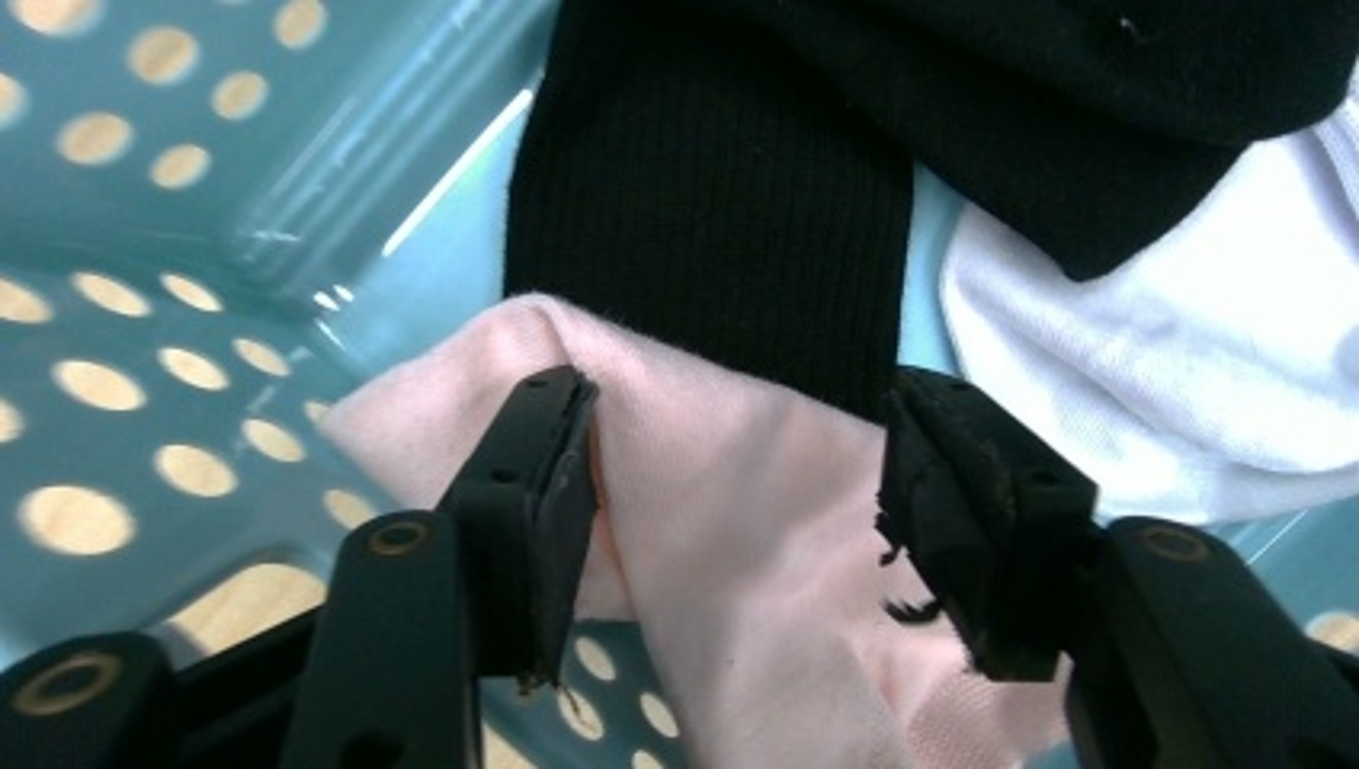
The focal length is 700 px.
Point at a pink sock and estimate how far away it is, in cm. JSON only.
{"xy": [754, 543], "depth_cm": 10.8}
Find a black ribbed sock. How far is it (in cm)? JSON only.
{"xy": [722, 241], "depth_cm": 12.7}
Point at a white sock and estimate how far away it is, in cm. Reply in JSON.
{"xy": [1123, 350], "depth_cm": 12.3}
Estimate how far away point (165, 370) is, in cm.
9.4
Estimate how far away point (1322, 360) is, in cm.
12.6
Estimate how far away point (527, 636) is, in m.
0.072
